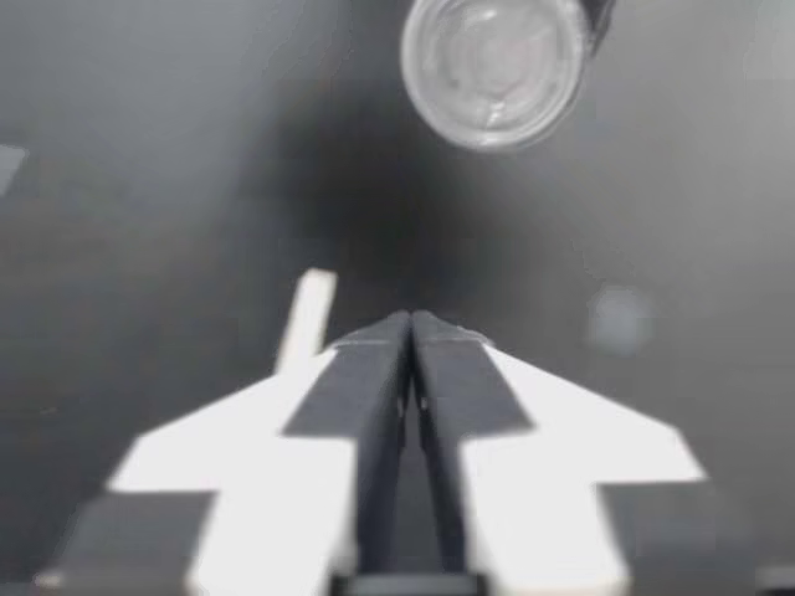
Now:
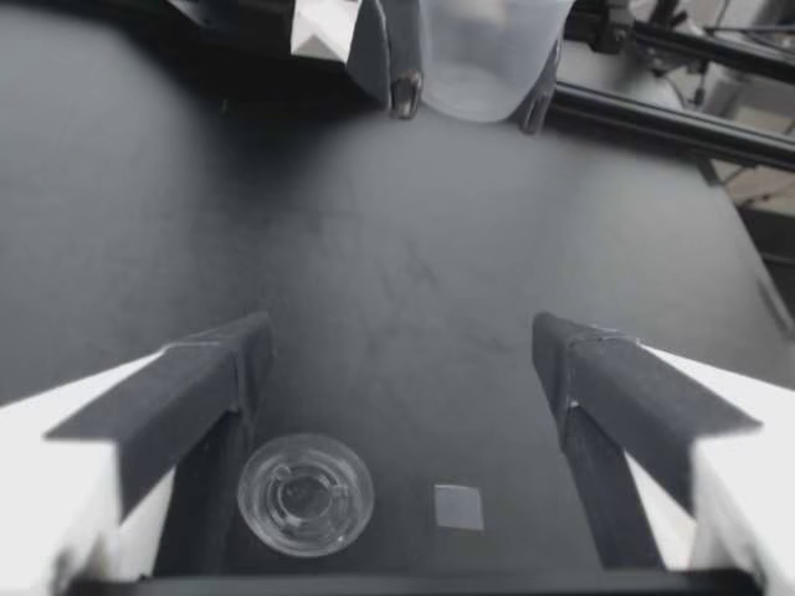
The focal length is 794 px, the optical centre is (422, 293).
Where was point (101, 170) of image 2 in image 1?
out of view
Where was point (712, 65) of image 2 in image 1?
out of view
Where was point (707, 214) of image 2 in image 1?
out of view
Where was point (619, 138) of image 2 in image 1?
out of view
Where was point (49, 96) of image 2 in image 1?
out of view
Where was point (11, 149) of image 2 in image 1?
out of view
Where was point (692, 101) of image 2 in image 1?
out of view
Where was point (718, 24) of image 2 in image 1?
out of view
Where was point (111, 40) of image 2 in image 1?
out of view
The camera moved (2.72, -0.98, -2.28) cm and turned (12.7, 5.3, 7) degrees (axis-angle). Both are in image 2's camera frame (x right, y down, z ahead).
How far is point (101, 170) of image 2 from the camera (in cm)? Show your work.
Same point in image 1: out of view, so can't triangulate
Depth by eye ≈ 38.5 cm
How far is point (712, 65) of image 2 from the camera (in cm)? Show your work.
Same point in image 1: out of view, so can't triangulate
Depth by eye ≈ 74.2 cm
